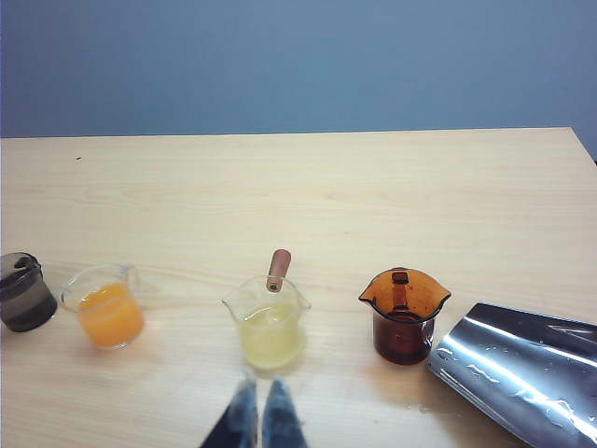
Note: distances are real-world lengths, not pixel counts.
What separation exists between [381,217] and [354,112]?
0.839 ft

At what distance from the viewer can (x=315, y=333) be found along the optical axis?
394mm

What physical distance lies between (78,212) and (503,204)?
570mm

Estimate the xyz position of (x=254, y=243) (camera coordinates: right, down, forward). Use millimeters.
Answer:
(-60, 25, 511)

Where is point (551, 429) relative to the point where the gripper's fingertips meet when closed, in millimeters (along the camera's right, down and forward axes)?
(169, 97, 179)

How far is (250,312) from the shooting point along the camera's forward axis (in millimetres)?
411

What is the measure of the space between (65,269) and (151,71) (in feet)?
1.23

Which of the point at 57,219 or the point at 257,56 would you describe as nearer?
the point at 57,219

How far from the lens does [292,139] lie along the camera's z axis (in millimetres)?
724

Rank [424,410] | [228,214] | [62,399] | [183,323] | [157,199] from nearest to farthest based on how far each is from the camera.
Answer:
[424,410], [62,399], [183,323], [228,214], [157,199]

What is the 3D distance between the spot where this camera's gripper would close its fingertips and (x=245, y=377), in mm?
289

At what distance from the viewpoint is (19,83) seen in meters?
0.77

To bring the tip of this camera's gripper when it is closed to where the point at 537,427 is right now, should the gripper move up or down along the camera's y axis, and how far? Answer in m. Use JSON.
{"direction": "down", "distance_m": 0.096}

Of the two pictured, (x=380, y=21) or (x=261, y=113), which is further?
(x=261, y=113)

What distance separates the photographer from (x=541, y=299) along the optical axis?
39.9 cm

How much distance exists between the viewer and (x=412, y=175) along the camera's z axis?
596 millimetres

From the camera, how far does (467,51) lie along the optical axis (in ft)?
2.04

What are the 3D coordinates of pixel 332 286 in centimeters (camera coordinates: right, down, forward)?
(3.0, 6.6, 44.0)

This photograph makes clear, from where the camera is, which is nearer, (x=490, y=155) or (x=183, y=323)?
(x=183, y=323)

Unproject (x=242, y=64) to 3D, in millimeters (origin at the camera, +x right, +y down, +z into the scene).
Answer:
(-99, -254, 685)

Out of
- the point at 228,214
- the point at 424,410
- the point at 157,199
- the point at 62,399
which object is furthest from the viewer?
the point at 157,199

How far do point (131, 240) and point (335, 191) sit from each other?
0.27 m

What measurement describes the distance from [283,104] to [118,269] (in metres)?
0.38

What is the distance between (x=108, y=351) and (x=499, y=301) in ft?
1.22

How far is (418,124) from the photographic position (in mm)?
704

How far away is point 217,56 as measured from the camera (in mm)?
681

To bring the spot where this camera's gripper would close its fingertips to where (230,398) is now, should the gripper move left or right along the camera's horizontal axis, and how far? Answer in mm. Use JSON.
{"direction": "left", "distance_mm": 51}
